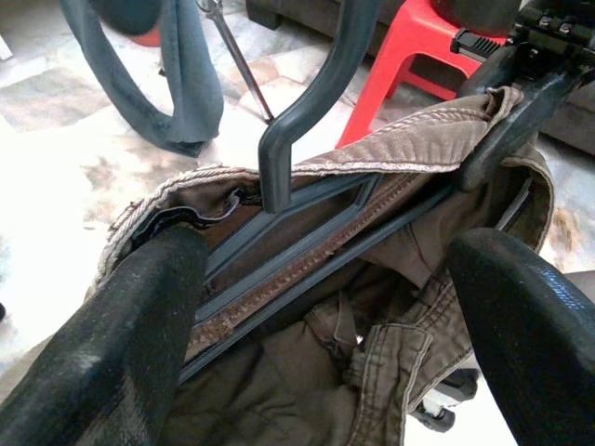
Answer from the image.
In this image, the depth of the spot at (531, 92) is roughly 0.195m.
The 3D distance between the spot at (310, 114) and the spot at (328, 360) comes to 0.200m.
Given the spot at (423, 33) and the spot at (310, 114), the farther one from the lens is the spot at (423, 33).
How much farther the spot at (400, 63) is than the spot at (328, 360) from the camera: 0.590m.
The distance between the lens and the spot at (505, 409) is 0.074m.
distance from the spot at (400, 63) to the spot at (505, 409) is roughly 0.876m
